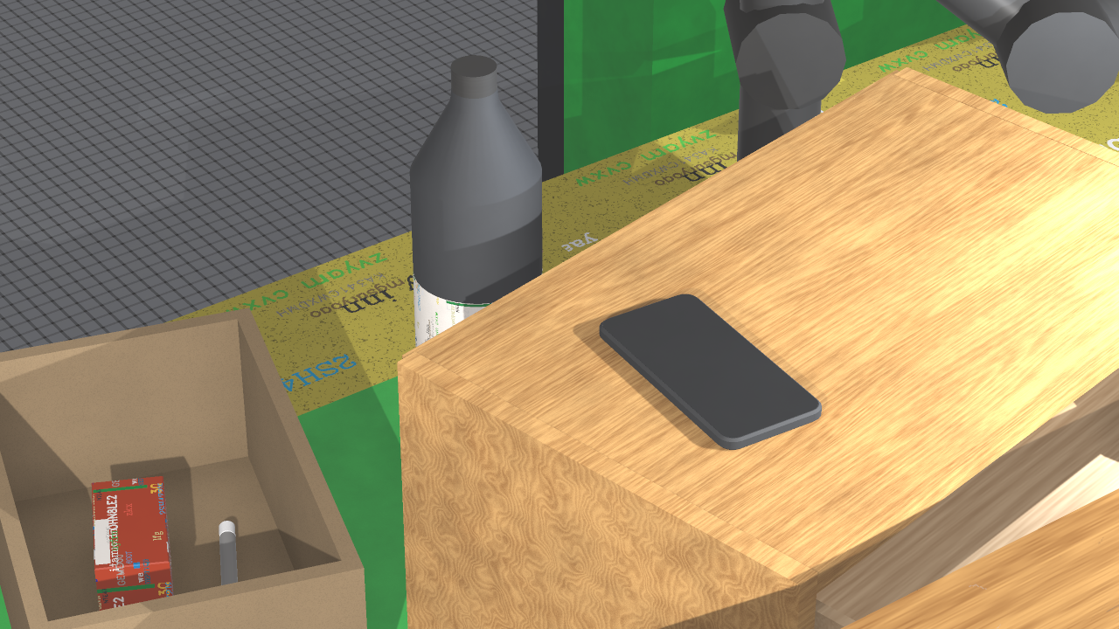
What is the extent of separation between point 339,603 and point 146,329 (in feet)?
0.991

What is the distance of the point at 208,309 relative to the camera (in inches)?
82.50

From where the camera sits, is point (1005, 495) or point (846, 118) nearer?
point (1005, 495)

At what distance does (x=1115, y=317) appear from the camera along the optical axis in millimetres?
1637

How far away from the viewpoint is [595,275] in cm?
167.6

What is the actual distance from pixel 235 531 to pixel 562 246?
0.433 metres

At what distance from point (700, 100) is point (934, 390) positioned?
1320mm

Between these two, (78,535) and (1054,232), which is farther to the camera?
(78,535)

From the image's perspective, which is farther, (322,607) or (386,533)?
(386,533)

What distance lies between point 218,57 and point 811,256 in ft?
8.821

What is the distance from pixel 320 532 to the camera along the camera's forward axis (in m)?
1.701

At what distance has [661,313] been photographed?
1626 mm

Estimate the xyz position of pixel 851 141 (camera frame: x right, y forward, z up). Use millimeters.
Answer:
(195, 1814, 115)

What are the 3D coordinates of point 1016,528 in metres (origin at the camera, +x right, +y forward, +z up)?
(0.277, 1.651, -0.129)

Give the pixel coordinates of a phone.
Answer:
(710, 371)

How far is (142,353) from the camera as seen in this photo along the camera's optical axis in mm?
1857

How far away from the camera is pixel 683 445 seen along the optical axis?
1.529 meters

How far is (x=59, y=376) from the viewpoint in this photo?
184.5 centimetres
